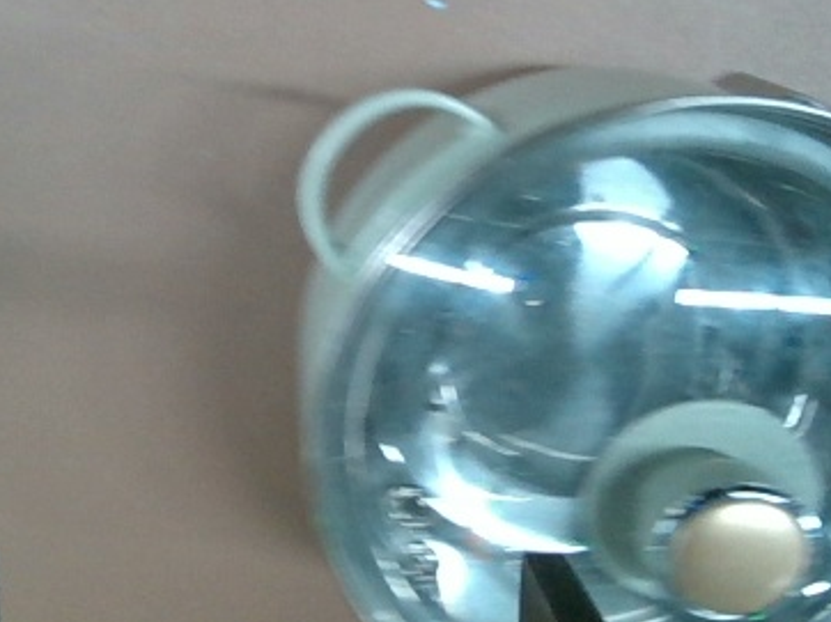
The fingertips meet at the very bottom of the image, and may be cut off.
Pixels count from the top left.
(1) With 100 mm more along my pointing direction, would I still be short of the lid?
Solution: Yes.
(2) In the wrist camera's image, what's the vertical gap between the lid and the gripper's pointing direction? Reply in plain English.
Solution: From the hand camera's perspective, the lid is offset from the gripper centerline by 11 mm up.
(3) The gripper must shift which way to line up with the lid, left or right? Reply in plain English.
Solution: Compared with the jaws, the lid is off to the right.
